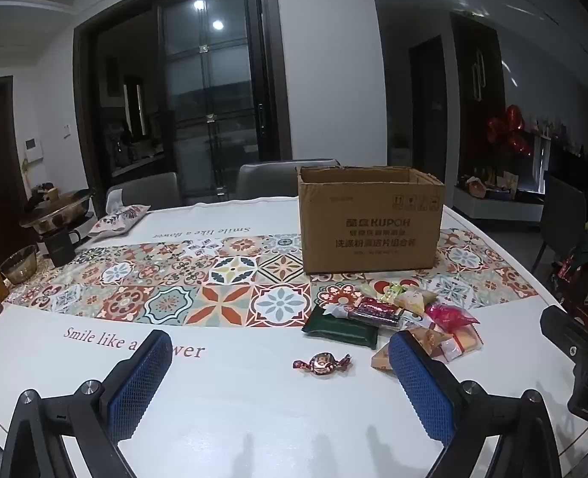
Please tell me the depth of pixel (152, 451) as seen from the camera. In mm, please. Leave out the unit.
160
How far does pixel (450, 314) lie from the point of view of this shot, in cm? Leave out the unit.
27.0
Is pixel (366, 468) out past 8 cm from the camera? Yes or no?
Yes.
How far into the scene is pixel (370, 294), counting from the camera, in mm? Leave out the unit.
356
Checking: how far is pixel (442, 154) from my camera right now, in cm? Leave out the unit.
256.3
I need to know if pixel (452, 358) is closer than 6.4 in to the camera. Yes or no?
No.
